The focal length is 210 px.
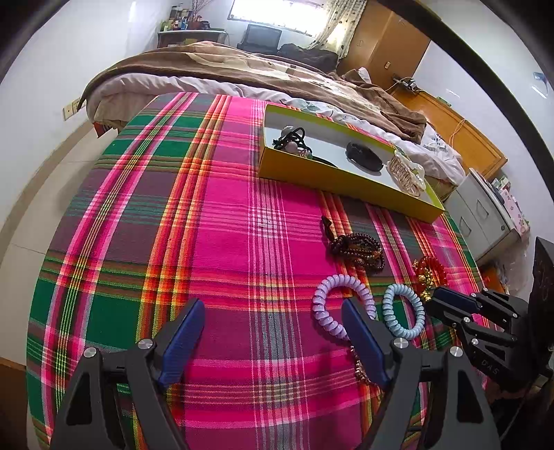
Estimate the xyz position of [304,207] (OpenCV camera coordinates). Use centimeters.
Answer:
(2.8, -3.2, 19.9)

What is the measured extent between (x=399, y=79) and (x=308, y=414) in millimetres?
2533

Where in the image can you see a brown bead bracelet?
(360, 249)

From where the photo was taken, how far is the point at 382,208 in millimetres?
244

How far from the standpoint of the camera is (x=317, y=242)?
0.178m

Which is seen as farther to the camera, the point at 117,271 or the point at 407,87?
the point at 407,87

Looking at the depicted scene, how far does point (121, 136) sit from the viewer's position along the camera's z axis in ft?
0.634

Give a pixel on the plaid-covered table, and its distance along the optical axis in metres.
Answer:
(225, 208), 0.172 metres

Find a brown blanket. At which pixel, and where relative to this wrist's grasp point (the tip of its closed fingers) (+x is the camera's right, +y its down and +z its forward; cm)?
[242,69], offset (-14.1, -80.2, 57.9)

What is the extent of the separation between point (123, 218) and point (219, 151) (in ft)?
0.425

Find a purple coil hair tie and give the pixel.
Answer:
[320, 303]

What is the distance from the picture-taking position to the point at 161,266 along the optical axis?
12.7cm

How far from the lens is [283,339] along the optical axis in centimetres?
12.3

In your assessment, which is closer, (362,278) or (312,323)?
(312,323)

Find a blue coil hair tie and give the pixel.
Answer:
(403,313)

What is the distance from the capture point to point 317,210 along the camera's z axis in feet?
0.663

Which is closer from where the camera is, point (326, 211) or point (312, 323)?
point (312, 323)

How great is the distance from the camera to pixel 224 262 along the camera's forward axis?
0.143m

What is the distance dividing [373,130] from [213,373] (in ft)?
2.827

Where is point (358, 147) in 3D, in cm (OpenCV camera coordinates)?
(13.6, -15.3, 30.2)

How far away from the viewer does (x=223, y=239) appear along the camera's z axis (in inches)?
6.04

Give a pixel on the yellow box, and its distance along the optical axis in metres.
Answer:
(346, 189), 0.218 metres

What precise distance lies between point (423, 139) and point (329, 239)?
1363 millimetres
